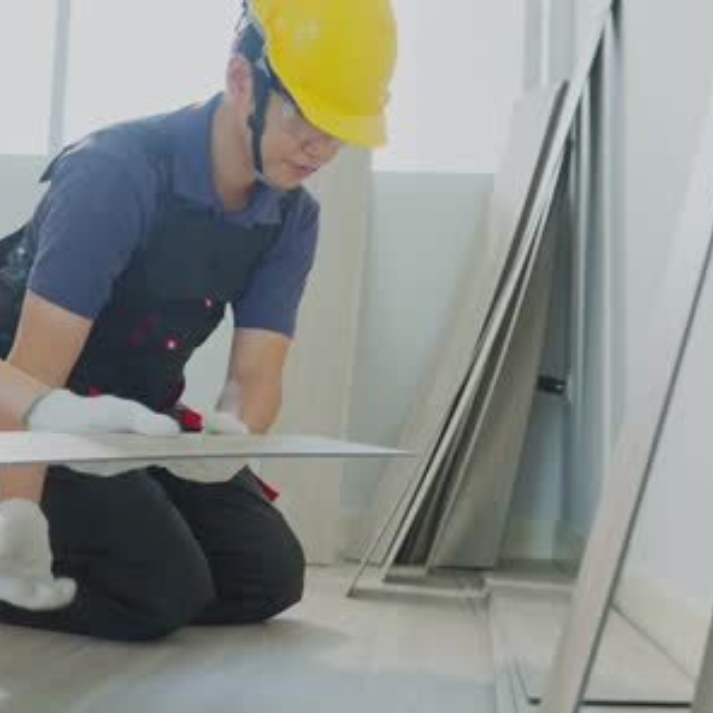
Roughly how far is pixel (66,331) from the white glove seen at (97,422) in the actual scene?
About 27 centimeters
Distance of pixel (297,27) relative to the dark blue overalls seen at (148,511)?
About 75 centimeters
Which one is closer up, the dark blue overalls seen at (148,511) or the white glove seen at (97,422)?
The white glove
